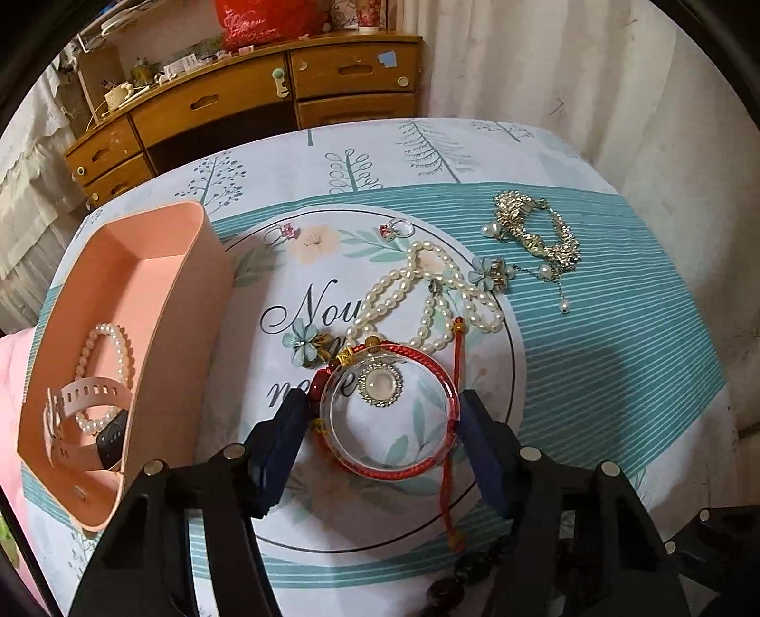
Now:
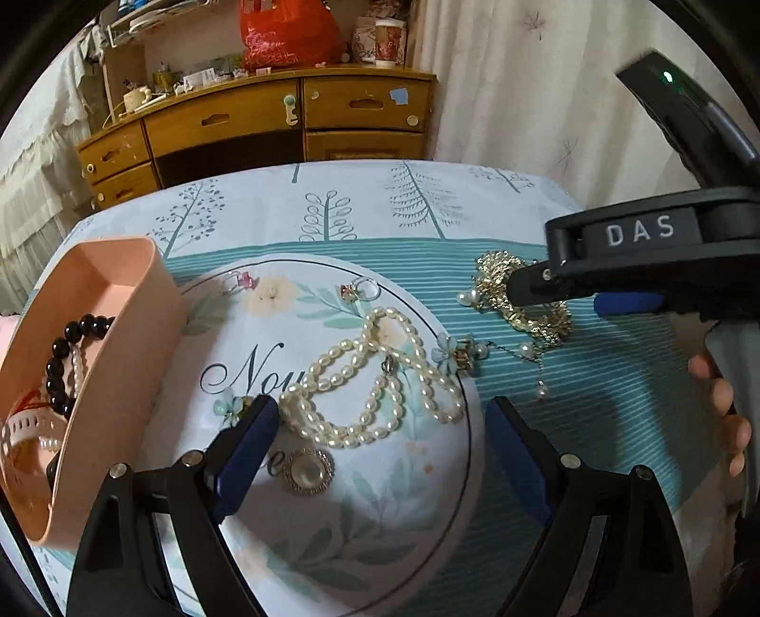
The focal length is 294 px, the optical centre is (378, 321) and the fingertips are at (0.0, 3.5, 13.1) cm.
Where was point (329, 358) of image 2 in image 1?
[382, 286]
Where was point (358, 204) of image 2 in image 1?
[377, 159]
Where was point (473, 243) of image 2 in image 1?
[487, 186]
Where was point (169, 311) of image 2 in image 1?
[219, 267]
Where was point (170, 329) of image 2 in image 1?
[221, 284]
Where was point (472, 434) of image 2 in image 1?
[512, 340]
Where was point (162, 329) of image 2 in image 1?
[215, 284]
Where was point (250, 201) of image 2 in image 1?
[271, 165]
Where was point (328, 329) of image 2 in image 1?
[375, 263]
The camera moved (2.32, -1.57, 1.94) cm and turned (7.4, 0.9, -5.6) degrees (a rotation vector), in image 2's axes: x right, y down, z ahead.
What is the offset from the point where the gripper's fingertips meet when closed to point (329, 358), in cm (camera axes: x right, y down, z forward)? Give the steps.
In image 1: (382, 286)
Lens distortion: small
Corrected for the turn = (382, 286) rotated by (-7.4, -0.9, 5.6) degrees = (379, 324)
Disparity in x = 379 - 329 = 50 px
Pixels from centre = 379 - 378 = 1 px
Depth = (focal length × move right - pixels from centre × move ahead) / disparity = (294 × 2.32 - 1 × 1.94) / 50 = (682.08 - 1.94) / 50 = 680.14 / 50 = 13.6 cm
Right of the camera = (x - centre x) × depth / focal length = (329 - 378) × 13.6 / 294 = -2.3 cm
Down from the camera = (y - centre y) × depth / focal length = (358 - 321) × 13.6 / 294 = 1.7 cm
Offset = (right, down, depth) - fingertips = (-2.3, 1.7, 13.6) - (0.0, 3.5, 13.1) = (-2.3, -1.8, 0.5) cm
Between the fingers? maybe
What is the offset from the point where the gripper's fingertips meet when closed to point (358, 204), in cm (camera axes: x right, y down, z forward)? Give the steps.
In image 1: (377, 159)
Lens distortion: too large to triangulate
Estimated depth ≈ 22.0 cm
Right of the camera ≈ -1.6 cm
Down from the camera ≈ -9.2 cm
Offset = (right, down, depth) - fingertips = (-1.6, -9.2, 22.0) - (0.0, 3.5, 13.1) = (-1.6, -12.7, 8.9) cm
Between the fingers? no
